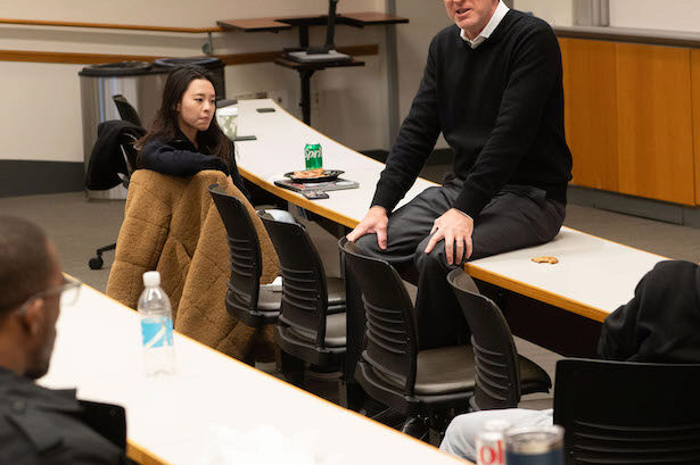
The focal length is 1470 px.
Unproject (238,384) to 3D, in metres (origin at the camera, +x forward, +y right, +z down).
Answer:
(3.13, -0.24, 0.32)

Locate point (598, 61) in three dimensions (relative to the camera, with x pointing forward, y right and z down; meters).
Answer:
(8.79, 1.46, -1.01)

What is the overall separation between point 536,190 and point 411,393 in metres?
0.94

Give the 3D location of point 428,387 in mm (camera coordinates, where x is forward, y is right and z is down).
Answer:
(4033, 212, 420)

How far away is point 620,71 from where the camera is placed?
8.63 metres

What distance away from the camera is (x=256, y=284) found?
494cm

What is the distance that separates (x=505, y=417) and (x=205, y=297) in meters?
2.12

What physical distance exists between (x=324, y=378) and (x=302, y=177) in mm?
1054

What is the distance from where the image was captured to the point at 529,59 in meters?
4.57

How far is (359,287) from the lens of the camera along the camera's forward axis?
4293 millimetres

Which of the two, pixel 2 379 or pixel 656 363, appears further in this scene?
pixel 656 363

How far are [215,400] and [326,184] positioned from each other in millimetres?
2776

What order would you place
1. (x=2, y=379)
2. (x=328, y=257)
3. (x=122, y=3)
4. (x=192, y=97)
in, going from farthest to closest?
1. (x=122, y=3)
2. (x=328, y=257)
3. (x=192, y=97)
4. (x=2, y=379)

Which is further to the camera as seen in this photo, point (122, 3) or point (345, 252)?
point (122, 3)

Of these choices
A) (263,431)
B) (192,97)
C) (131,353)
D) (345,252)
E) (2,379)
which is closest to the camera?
(2,379)

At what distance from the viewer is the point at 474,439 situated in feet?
10.5

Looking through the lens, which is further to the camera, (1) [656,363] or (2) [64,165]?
(2) [64,165]

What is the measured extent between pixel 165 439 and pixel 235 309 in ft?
7.56

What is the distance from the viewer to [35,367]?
7.01 feet

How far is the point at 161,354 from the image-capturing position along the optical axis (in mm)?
3247

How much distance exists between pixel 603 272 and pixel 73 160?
21.6 ft

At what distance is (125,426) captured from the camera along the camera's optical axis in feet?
8.17

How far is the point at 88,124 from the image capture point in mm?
9853
